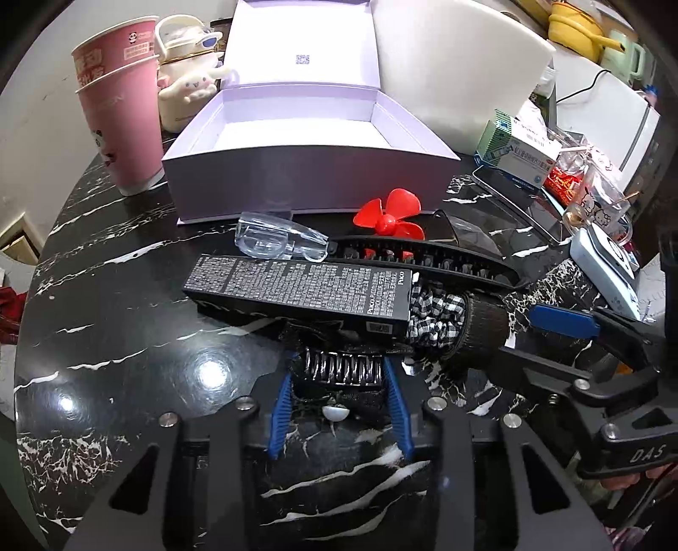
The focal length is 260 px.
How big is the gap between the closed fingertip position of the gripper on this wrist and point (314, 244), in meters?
0.07

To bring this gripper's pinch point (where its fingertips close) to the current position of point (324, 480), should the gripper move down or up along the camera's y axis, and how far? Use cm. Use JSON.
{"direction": "down", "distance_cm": 5.4}

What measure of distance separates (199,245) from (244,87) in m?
0.25

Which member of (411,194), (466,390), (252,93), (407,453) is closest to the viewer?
(407,453)

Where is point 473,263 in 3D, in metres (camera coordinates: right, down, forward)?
(0.070, -0.012, 0.121)

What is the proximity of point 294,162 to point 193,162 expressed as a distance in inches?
2.68

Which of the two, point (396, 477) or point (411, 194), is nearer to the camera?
point (396, 477)

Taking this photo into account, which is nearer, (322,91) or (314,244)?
(314,244)

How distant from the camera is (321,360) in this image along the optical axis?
0.342ft

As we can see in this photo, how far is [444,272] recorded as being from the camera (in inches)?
4.54

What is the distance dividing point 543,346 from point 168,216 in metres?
0.32

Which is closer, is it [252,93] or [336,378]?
[336,378]

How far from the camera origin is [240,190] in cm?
16.4

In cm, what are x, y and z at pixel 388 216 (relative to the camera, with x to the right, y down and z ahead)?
(3.2, -4.5, 15.9)

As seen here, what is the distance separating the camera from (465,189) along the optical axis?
259 mm

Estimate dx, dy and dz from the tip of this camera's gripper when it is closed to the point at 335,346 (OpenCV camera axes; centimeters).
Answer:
(-0.1, -0.9, -2.0)

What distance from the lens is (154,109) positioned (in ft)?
0.50

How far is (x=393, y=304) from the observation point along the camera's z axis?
10.2cm

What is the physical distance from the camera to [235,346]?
128 millimetres

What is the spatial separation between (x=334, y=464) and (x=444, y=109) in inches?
16.02

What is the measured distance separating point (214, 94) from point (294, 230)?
10.80 inches

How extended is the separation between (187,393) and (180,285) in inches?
2.75

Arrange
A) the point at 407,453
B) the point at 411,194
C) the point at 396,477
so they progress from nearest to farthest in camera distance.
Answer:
the point at 407,453 < the point at 396,477 < the point at 411,194

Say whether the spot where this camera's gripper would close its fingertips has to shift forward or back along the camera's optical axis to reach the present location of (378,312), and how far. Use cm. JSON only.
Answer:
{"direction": "back", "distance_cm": 2.9}

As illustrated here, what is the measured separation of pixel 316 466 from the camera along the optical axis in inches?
3.91

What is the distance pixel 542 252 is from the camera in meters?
0.22

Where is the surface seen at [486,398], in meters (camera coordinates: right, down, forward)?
(0.088, 0.066, 0.125)
